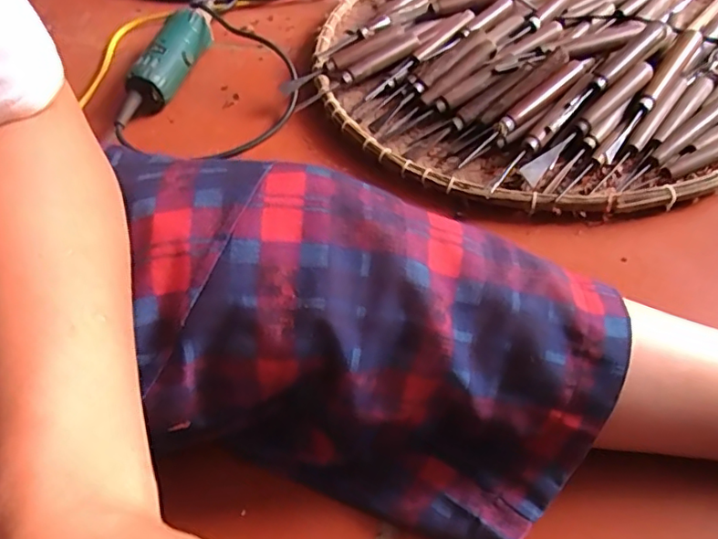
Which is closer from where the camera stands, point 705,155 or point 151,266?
point 151,266

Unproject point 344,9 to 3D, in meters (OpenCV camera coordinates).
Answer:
(-0.017, -0.330, 0.735)

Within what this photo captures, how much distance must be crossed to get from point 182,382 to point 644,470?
0.289 meters

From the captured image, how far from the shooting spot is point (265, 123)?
64.8 cm

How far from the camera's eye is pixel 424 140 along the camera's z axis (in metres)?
0.581

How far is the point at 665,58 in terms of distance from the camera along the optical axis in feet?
1.818

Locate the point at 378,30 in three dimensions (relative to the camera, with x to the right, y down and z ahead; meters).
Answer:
(0.025, -0.286, 0.689)

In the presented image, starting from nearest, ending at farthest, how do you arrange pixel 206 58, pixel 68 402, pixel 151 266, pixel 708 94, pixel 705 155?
1. pixel 68 402
2. pixel 151 266
3. pixel 705 155
4. pixel 708 94
5. pixel 206 58

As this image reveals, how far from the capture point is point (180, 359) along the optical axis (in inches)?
11.14

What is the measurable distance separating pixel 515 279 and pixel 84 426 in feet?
0.718

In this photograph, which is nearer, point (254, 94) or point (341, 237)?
point (341, 237)

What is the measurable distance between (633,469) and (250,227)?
28.2 cm

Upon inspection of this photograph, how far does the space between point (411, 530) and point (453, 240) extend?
0.623ft

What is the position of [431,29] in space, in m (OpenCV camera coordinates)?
(0.089, -0.287, 0.685)

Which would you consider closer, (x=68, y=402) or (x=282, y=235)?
(x=68, y=402)

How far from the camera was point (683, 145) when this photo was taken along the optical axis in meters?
0.512

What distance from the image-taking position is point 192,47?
27.80 inches

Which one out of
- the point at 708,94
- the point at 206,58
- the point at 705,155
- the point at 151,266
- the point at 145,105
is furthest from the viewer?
the point at 206,58

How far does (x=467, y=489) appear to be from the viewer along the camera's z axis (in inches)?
13.40

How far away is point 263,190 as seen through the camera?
0.296m

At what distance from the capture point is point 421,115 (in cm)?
58.7

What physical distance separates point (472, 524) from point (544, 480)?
0.170 feet

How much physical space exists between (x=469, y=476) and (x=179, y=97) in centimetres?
55.2
